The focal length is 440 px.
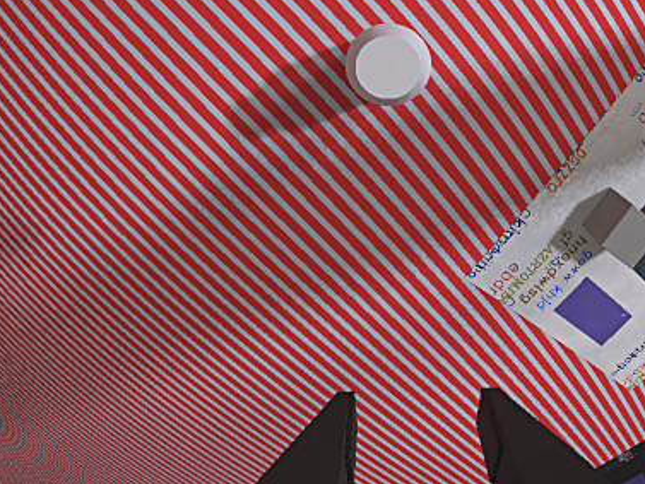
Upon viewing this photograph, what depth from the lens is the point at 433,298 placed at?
0.365 metres

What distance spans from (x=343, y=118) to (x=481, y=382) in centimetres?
28.7

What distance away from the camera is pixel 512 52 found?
0.886 ft

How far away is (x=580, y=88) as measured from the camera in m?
0.271

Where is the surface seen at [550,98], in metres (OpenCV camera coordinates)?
(0.163, -0.110, 0.279)

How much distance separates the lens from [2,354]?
1.626 ft

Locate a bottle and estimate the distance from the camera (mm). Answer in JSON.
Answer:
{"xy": [387, 64], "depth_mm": 188}

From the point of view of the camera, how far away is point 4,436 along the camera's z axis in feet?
2.001

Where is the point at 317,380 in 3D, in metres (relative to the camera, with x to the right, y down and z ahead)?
(-0.007, 0.139, 0.424)

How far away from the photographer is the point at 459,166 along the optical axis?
0.313 metres

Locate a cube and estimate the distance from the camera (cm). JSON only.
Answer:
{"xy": [621, 228], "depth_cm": 26.9}

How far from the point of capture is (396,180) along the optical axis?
0.325 meters

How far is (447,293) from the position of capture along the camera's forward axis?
36.1cm
